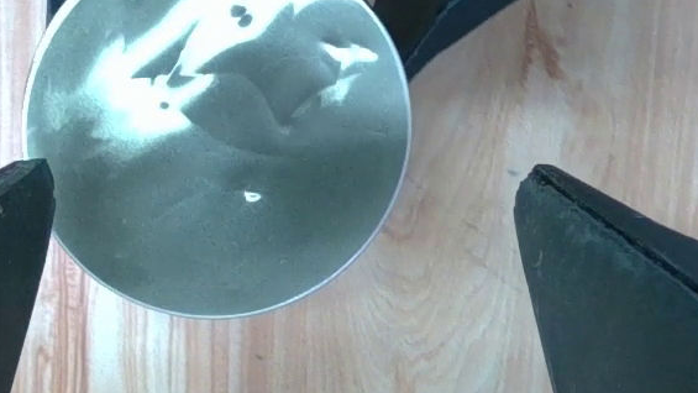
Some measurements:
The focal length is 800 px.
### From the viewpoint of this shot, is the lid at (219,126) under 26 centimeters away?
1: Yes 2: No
1

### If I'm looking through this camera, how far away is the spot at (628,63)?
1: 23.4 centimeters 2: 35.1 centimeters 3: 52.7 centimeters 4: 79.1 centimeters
1

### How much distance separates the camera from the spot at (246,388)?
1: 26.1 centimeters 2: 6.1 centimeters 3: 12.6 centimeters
1

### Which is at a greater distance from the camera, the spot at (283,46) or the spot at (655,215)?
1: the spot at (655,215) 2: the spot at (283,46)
1

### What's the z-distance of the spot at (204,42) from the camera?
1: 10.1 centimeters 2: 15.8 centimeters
2

